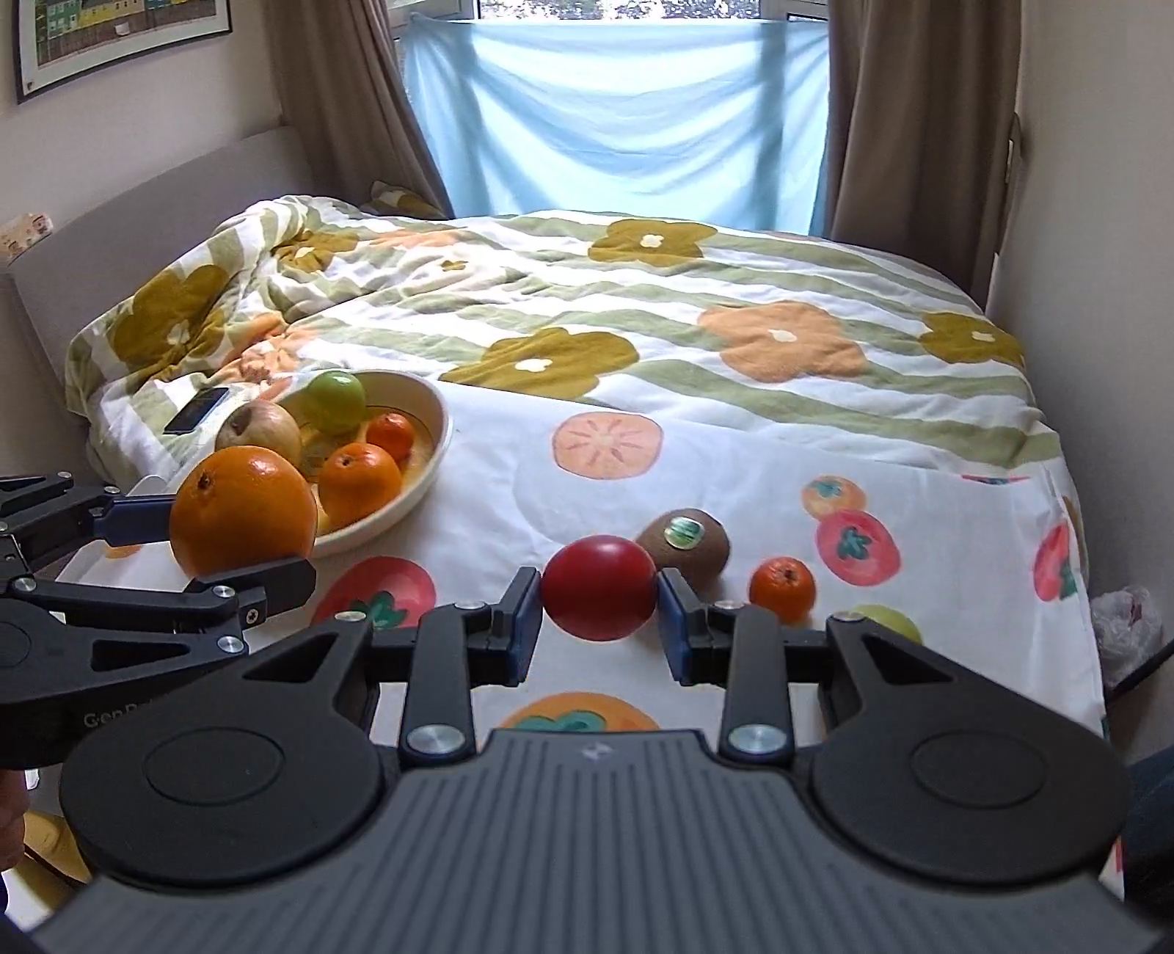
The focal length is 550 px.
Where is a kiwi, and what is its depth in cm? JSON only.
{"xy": [690, 541], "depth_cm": 28.2}
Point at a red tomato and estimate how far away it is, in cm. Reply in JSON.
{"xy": [596, 584], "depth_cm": 12.9}
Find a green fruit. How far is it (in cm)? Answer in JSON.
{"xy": [336, 402], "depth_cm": 38.8}
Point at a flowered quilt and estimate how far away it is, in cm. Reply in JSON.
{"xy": [800, 339], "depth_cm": 84.1}
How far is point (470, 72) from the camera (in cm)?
134.8
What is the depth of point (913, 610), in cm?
27.4
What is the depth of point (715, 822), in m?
0.044
